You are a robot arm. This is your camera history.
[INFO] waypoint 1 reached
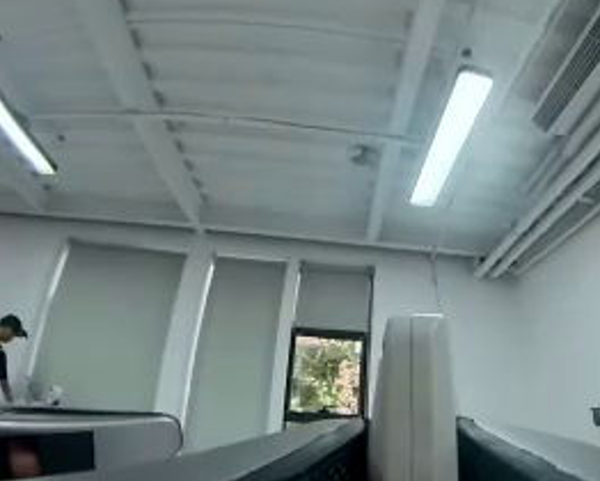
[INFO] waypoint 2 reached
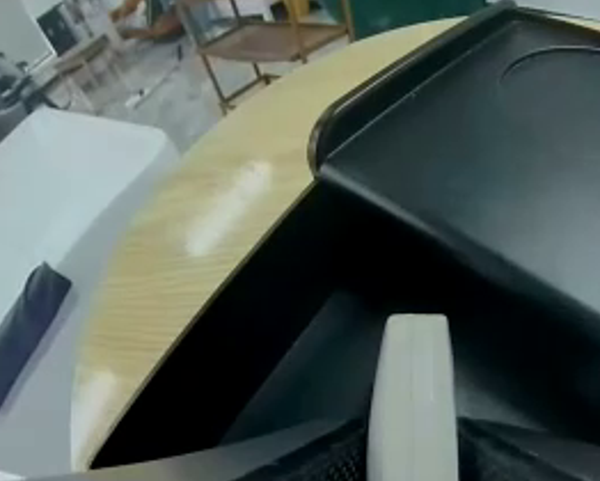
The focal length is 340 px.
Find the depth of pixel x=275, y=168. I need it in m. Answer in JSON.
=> {"estimate_m": 0.26}
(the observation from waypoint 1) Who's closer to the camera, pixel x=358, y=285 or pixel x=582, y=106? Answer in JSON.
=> {"estimate": "pixel x=582, y=106"}
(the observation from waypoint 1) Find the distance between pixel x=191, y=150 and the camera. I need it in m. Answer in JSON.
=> {"estimate_m": 3.19}
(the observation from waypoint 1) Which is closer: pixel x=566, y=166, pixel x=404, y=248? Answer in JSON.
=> {"estimate": "pixel x=566, y=166"}
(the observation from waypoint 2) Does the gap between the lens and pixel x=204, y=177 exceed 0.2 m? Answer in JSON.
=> {"estimate": true}
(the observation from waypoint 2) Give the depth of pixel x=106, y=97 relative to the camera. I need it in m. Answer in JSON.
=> {"estimate_m": 3.58}
